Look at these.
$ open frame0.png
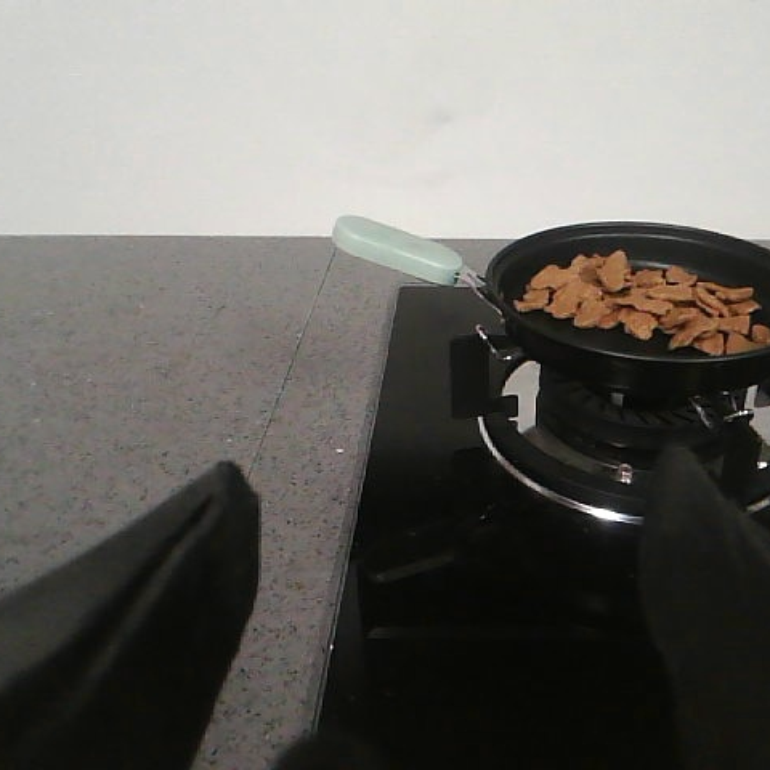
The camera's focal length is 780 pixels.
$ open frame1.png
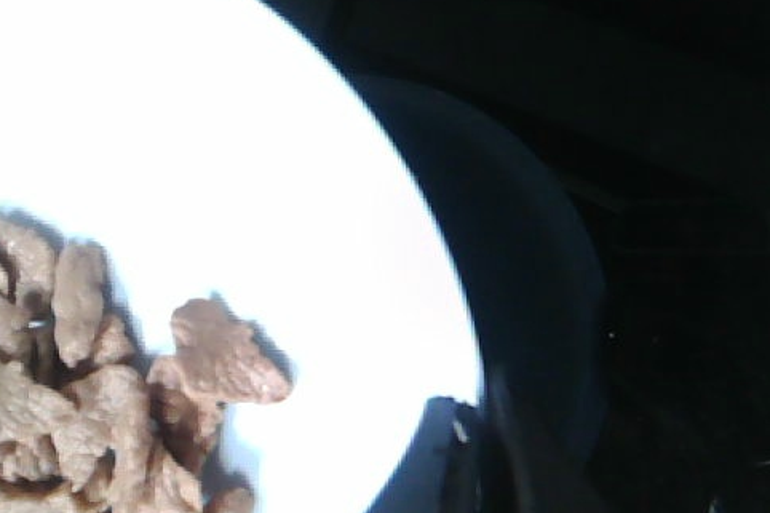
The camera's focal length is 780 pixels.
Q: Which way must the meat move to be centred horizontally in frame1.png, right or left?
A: Right.
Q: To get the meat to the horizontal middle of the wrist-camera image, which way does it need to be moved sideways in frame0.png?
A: Left.
